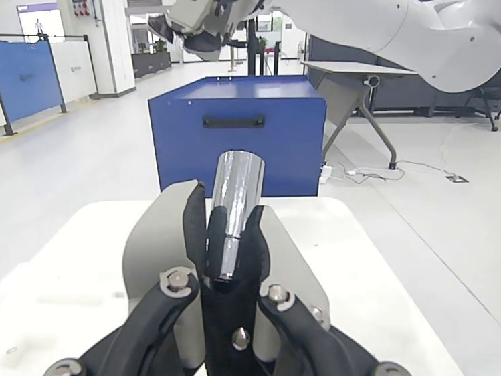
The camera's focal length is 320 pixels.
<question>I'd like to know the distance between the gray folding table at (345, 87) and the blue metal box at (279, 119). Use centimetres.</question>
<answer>226.7 cm.</answer>
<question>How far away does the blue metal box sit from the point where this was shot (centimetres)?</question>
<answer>71.3 cm.</answer>
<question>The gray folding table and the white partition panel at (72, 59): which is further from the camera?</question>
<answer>The white partition panel.</answer>
